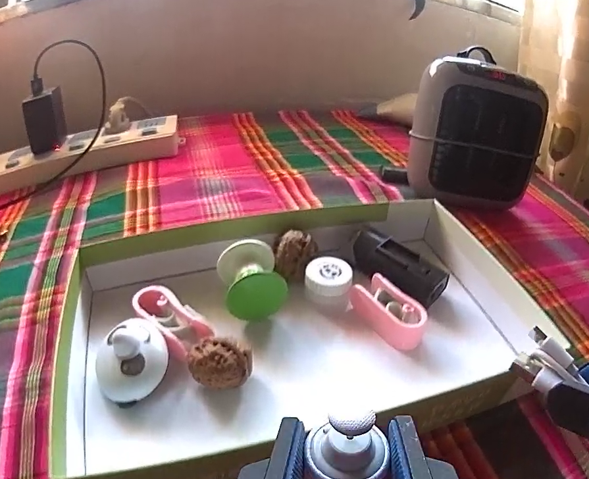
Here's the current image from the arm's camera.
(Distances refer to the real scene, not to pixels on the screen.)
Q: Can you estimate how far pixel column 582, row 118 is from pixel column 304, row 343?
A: 0.475 m.
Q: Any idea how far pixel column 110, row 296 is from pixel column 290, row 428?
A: 0.174 m.
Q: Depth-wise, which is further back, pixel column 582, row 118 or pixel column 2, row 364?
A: Pixel column 582, row 118.
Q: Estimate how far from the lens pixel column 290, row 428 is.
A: 0.103 m.
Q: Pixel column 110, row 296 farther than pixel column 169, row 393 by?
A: 0.056 m.
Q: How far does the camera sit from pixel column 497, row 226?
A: 0.330 m.
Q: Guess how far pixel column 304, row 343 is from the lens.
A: 0.208 m.
